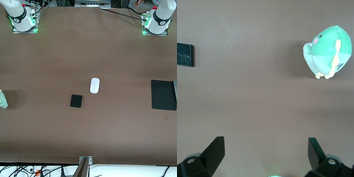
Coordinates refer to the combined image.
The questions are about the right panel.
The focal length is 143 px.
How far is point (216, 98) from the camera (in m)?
0.59
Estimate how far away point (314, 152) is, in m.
0.12
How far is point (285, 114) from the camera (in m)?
0.59
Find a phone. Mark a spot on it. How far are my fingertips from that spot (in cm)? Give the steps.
Where the fingertips would meet: pixel (267, 140), depth ≈ 16.4 cm
Phone: pixel (182, 55), depth ≈ 54.9 cm
Ahead = object depth - fingertip depth = 54.9 - 16.4 = 38.5 cm
Right of the fingertips ≈ -35.6 cm
Down from the fingertips ≈ -19.2 cm
Straight-line distance = sqrt(ahead^2 + right^2 + down^2) = sqrt(38.5^2 + (-35.6)^2 + (-19.2)^2) = 55.8 cm
